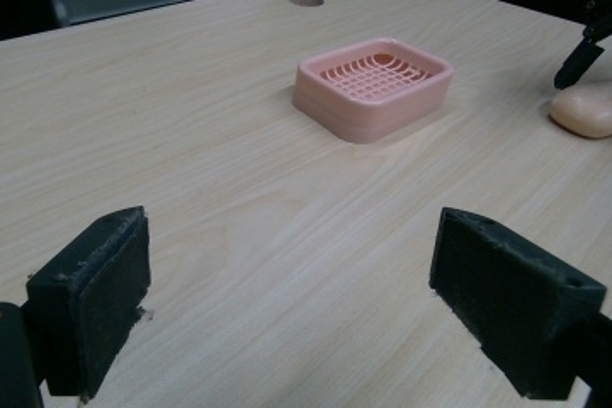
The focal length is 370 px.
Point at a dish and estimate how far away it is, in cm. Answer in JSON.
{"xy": [357, 119], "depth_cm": 27.3}
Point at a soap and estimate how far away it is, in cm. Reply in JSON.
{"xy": [590, 111], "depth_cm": 29.8}
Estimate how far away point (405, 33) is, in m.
0.440
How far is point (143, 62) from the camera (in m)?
0.358
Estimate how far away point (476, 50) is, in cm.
41.7
